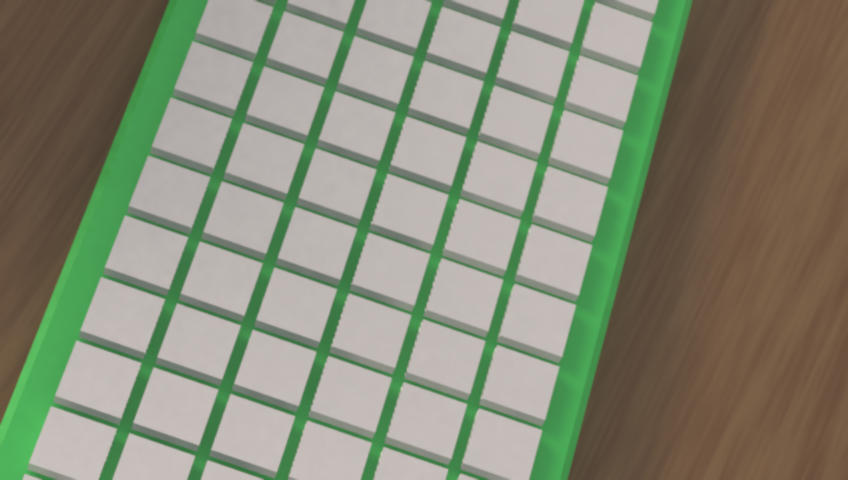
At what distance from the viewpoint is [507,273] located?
75.9cm

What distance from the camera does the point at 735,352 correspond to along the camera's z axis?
0.780 metres

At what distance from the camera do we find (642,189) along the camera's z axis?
78.6 centimetres

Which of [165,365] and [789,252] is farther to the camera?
[789,252]

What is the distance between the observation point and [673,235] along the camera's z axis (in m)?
0.796

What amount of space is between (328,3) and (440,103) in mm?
40

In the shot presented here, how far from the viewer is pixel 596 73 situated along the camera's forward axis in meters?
0.797

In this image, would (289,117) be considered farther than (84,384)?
Yes

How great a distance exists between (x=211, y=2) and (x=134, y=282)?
0.087 meters

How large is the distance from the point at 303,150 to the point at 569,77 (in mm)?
78

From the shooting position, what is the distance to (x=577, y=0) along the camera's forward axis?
80.9 cm

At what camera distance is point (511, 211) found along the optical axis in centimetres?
76.9

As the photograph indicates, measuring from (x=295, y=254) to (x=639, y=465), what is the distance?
9.9cm

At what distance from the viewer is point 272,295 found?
0.736m

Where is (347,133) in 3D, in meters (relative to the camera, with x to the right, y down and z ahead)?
(-0.019, -0.027, 0.768)

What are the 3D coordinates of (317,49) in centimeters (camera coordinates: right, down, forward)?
(-2.7, -4.8, 78.0)

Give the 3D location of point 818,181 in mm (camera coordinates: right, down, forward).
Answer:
(105, -16, 817)

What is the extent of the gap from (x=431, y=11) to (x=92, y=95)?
0.300ft

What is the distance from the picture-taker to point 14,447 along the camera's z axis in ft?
2.300

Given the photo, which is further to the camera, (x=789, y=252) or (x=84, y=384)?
(x=789, y=252)
